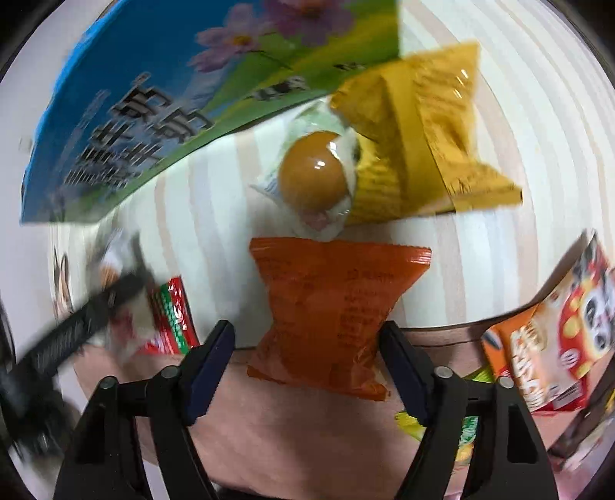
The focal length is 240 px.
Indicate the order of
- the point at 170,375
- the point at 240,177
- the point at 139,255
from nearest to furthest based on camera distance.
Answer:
the point at 170,375 < the point at 240,177 < the point at 139,255

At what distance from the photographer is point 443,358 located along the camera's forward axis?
0.362 ft

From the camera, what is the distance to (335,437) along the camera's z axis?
0.145 metres

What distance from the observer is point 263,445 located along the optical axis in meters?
0.169

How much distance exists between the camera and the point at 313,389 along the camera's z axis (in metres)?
0.143

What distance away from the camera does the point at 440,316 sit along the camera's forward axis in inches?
4.31

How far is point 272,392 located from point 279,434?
0.165ft

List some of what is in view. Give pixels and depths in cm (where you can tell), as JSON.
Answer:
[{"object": "panda-print bag", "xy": [557, 331]}, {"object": "yellow packet", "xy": [419, 135]}, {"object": "orange snack packet", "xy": [331, 308]}, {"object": "red packet", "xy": [173, 315], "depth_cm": 16.7}, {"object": "packed braised egg", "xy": [311, 177]}]

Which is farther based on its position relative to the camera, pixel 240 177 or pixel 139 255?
pixel 139 255

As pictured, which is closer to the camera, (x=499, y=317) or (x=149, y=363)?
(x=499, y=317)

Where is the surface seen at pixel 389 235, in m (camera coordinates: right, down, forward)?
(0.044, -0.014, 0.116)

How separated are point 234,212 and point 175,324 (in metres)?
0.104

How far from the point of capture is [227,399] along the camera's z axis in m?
0.169

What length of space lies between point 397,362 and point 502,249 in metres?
0.080

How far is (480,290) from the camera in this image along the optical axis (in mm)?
98

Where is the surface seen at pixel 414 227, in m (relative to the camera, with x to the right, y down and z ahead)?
(0.055, -0.018, 0.111)

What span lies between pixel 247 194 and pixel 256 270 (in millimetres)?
48

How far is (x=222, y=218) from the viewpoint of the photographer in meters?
0.150
